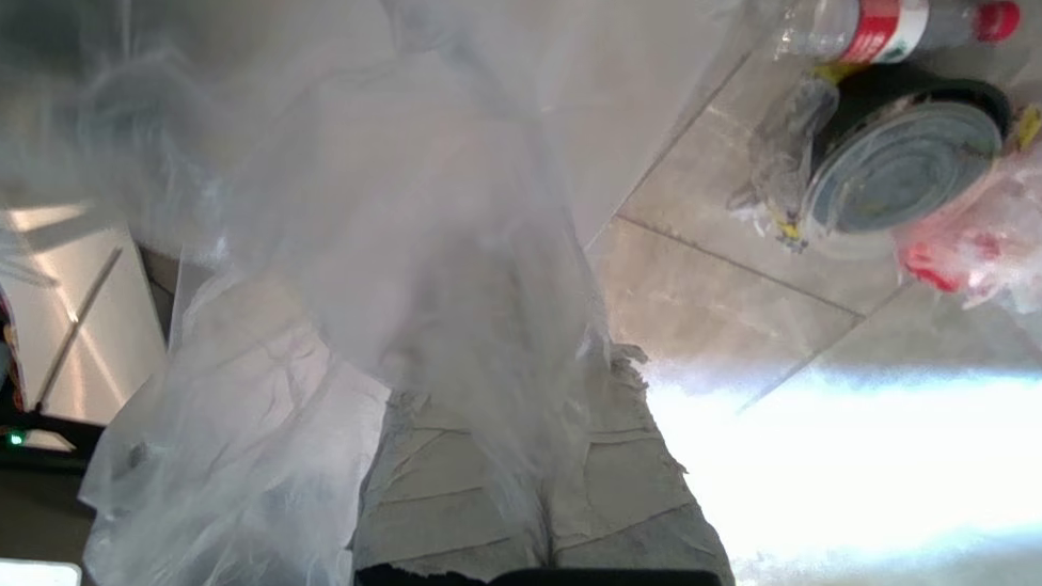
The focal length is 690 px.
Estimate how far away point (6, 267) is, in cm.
43.5
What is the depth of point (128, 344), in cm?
50.5
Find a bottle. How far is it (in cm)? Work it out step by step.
Position in the image: (872, 19)
Edges: (788, 17), (1014, 29)
Span in pixels = sqrt((1014 - 788)^2 + (29 - 17)^2) = 226 px
Actual span ≈ 20.0 cm
Depth = focal length * actual span / span in pixels = 690 * 20.0 / 226 = 61.1 cm
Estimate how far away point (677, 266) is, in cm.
78.1
